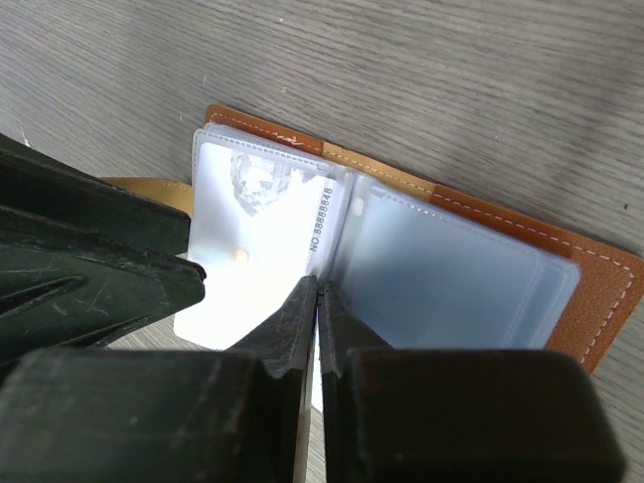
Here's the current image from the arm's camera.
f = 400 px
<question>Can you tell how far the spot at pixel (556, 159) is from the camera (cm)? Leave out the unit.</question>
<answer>10.3</answer>
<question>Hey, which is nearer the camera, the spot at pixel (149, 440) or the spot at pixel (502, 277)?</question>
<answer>spot at pixel (149, 440)</answer>
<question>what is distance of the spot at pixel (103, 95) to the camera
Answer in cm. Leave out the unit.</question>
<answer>20.8</answer>
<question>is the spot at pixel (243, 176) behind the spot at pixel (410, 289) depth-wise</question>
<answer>yes</answer>
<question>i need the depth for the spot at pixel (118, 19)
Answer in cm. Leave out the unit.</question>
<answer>18.7</answer>
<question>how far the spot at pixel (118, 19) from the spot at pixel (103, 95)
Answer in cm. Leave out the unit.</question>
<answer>4.0</answer>
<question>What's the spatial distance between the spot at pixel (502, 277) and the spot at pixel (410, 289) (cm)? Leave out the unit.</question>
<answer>2.7</answer>
